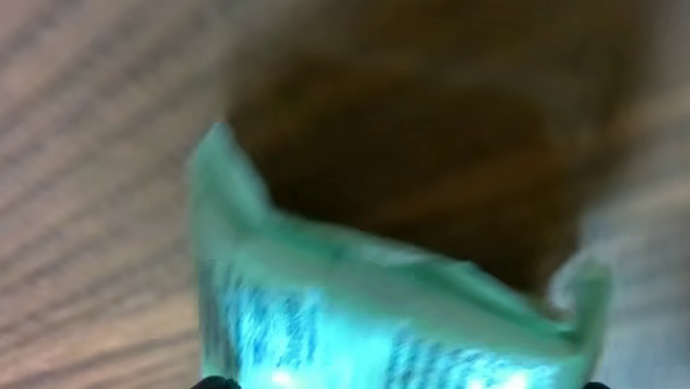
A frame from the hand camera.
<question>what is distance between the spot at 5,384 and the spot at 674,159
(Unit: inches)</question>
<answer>6.8 in</answer>
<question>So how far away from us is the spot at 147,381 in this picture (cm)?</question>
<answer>14.6 cm</answer>
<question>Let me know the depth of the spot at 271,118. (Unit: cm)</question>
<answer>10.7 cm</answer>
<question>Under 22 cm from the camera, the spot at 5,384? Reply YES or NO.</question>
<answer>YES</answer>
